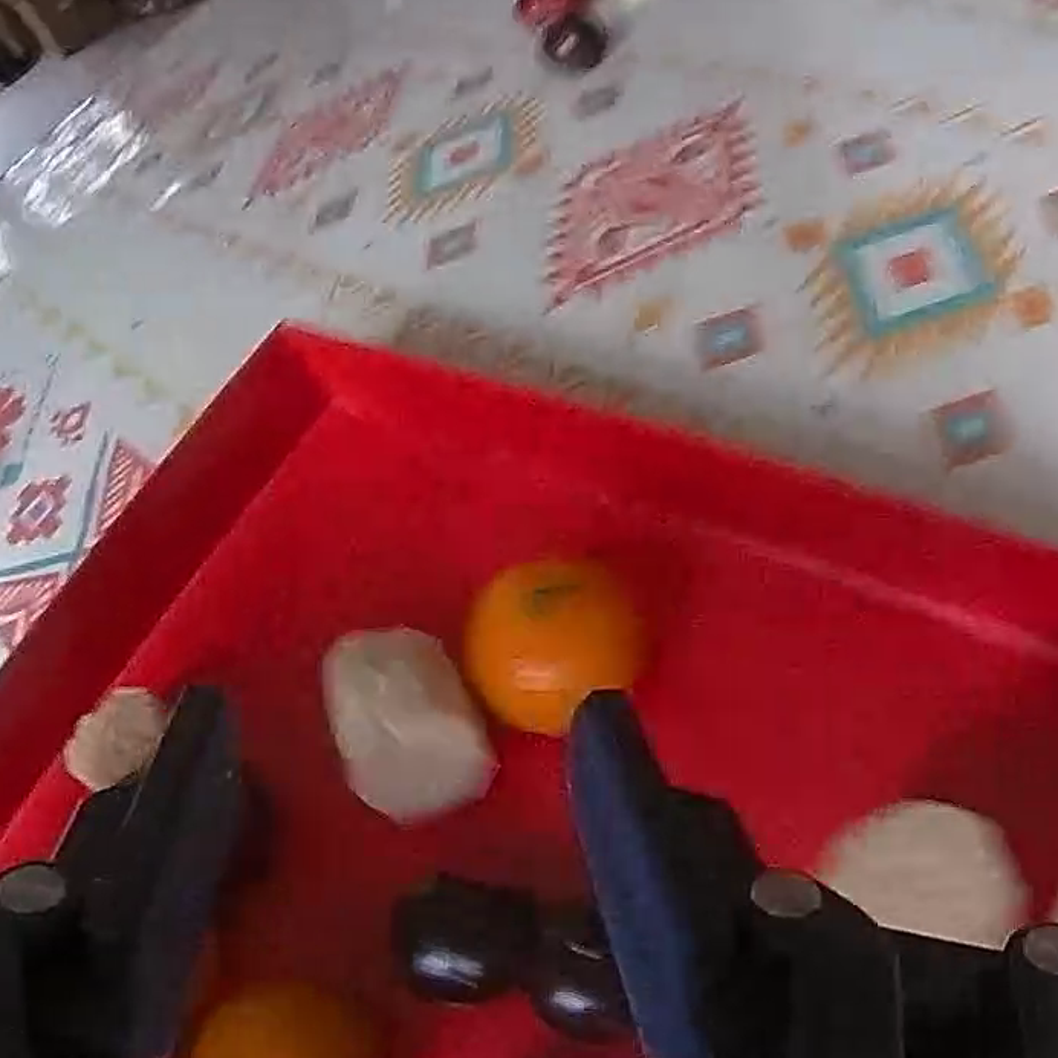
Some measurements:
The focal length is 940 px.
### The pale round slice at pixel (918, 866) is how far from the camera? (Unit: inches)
4.4

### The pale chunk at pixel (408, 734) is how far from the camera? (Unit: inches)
6.9

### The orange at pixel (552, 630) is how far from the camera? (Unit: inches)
6.7

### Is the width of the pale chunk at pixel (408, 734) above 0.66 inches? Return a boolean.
true

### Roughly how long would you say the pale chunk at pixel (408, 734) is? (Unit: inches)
1.6

